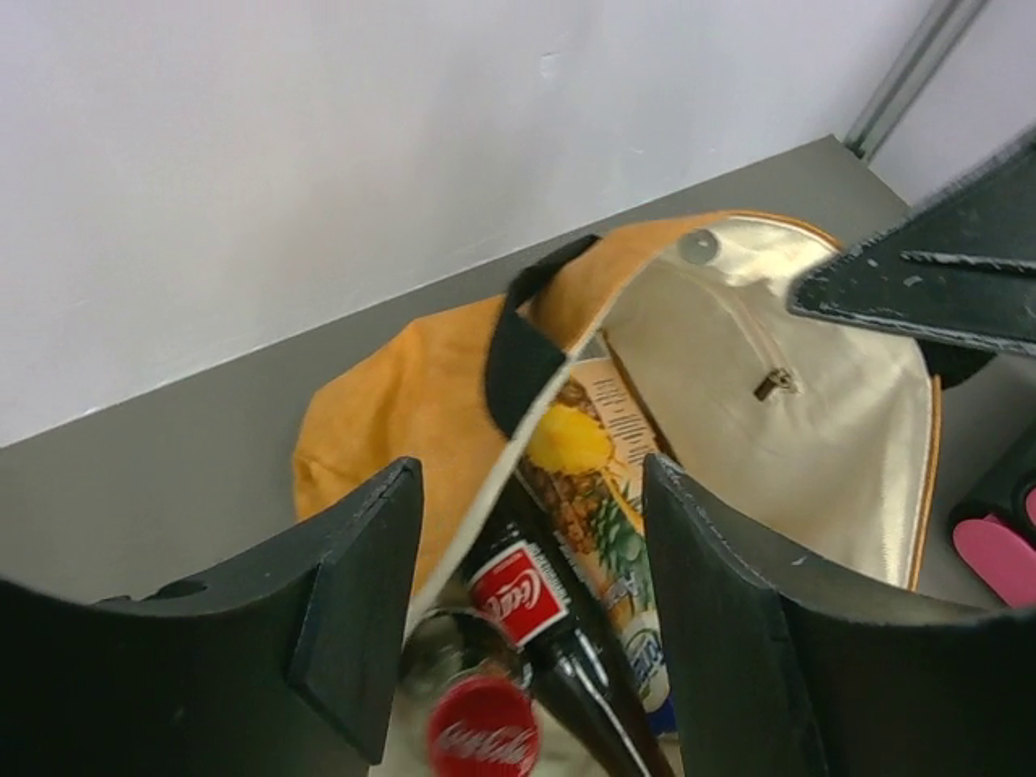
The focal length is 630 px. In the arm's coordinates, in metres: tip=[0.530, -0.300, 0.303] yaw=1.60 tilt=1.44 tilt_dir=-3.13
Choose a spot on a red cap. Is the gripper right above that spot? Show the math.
Red cap: at (483, 732)
Going straight down, the gripper lands at: (484, 666)
Error right in the image ≈ -0.009 m
Error up in the image ≈ -0.052 m
Image right, in the arm's axes = (cos(yaw), sin(yaw)) = (cos(1.60), sin(1.60)) = (-0.029, 1.000)
Image up, in the arm's axes = (-sin(yaw), cos(yaw)) = (-1.000, -0.029)
Move = error right * image right + error up * image up = -0.009 * (-0.029, 1.000) + (-0.052) * (-1.000, -0.029) = (0.052, -0.007) m
Goal = tip + move = (0.530, -0.300) + (0.052, -0.007) = (0.582, -0.307) m
Length of the move = sqrt(0.052^2 + (-0.007)^2) = 0.052 m
Lined up (within 0.02 m)? 0.052 >= 0.02, so no
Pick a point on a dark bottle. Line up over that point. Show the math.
Dark bottle: at (520, 575)
Going straight down, the gripper lands at: (484, 666)
Error right in the image ≈ 0.014 m
Error up in the image ≈ 0.033 m
Image right, in the arm's axes = (cos(yaw), sin(yaw)) = (cos(1.60), sin(1.60)) = (-0.029, 1.000)
Image up, in the arm's axes = (-sin(yaw), cos(yaw)) = (-1.000, -0.029)
Move = error right * image right + error up * image up = 0.014 * (-0.029, 1.000) + 0.033 * (-1.000, -0.029) = (-0.033, 0.013) m
Goal = tip + move = (0.530, -0.300) + (-0.033, 0.013) = (0.497, -0.287) m
Length of the move = sqrt((-0.033)^2 + 0.013^2) = 0.035 m
Already lined up (within 0.02 m)? 0.035 >= 0.02, so no
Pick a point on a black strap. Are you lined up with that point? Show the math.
Black strap: at (523, 360)
Going straight down, the gripper lands at: (484, 666)
Error right in the image ≈ 0.000 m
Error up in the image ≈ 0.051 m
Image right, in the arm's axes = (cos(yaw), sin(yaw)) = (cos(1.60), sin(1.60)) = (-0.029, 1.000)
Image up, in the arm's axes = (-sin(yaw), cos(yaw)) = (-1.000, -0.029)
Move = error right * image right + error up * image up = 0.000 * (-0.029, 1.000) + 0.051 * (-1.000, -0.029) = (-0.051, -0.001) m
Goal = tip + move = (0.530, -0.300) + (-0.051, -0.001) = (0.479, -0.301) m
Length of the move = sqrt((-0.051)^2 + (-0.001)^2) = 0.051 m
Lined up (within 0.02 m)? 0.051 >= 0.02, so no
